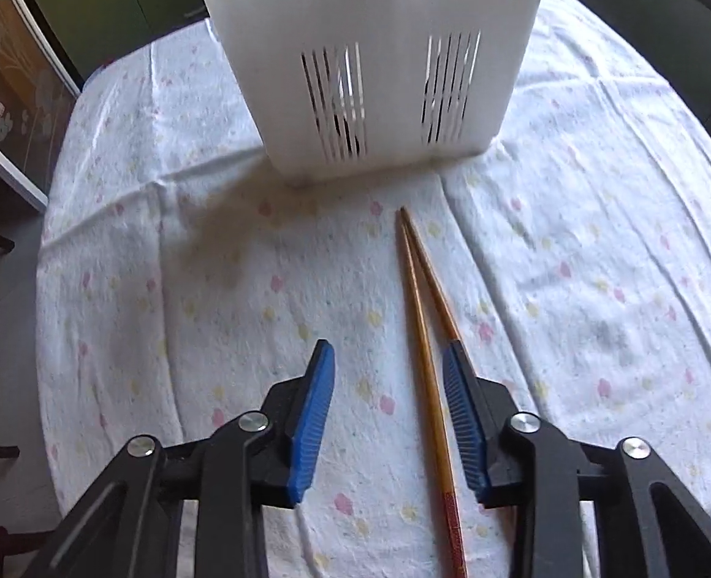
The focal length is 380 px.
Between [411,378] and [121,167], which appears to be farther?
[121,167]

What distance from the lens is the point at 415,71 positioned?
0.147 metres

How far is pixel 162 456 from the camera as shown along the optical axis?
0.070 m

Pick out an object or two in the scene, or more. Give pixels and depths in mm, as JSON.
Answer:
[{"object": "cloth-covered worktop", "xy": [605, 238], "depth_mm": 192}, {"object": "chopsticks", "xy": [431, 380], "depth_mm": 174}, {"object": "white utensil holder", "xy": [379, 42], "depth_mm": 129}]

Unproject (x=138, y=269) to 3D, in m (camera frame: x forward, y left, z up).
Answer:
(0.213, 0.140, 0.010)

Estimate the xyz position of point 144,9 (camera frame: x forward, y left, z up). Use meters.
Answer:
(1.122, 0.971, 1.185)

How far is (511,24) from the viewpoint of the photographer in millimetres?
123

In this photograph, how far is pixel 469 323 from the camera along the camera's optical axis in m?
0.185

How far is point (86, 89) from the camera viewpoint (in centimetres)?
30.7

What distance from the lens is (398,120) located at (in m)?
0.178

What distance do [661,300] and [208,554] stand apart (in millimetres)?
248

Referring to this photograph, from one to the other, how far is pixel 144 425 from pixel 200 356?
5.6 cm

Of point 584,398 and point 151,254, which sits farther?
point 151,254

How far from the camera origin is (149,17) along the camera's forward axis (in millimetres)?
1172

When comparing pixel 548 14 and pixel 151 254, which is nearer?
pixel 151 254

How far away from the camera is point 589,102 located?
227mm

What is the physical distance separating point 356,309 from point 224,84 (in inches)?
8.75

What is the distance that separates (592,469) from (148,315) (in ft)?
0.736
